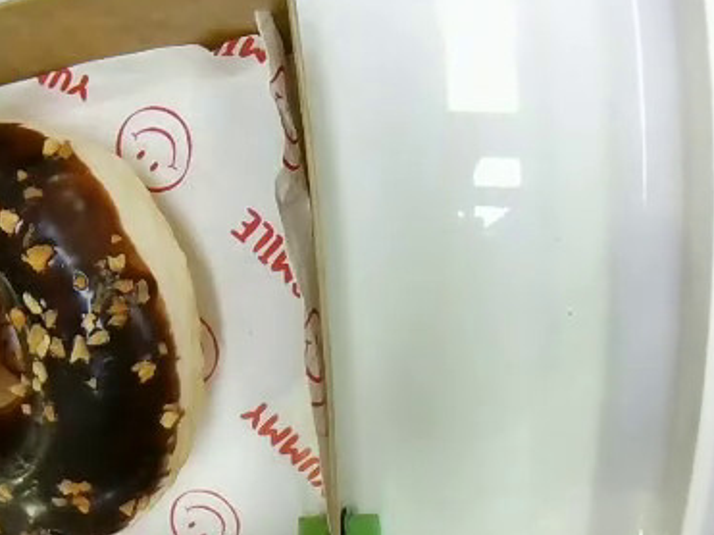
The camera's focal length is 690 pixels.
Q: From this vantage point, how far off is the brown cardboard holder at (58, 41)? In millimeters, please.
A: 132 mm
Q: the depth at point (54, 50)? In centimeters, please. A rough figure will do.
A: 14 cm
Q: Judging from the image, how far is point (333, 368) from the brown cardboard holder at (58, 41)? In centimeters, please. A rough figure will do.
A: 9 cm
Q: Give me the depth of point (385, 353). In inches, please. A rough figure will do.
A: 6 in
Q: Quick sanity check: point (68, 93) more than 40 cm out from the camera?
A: no
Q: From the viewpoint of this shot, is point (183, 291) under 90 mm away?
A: no
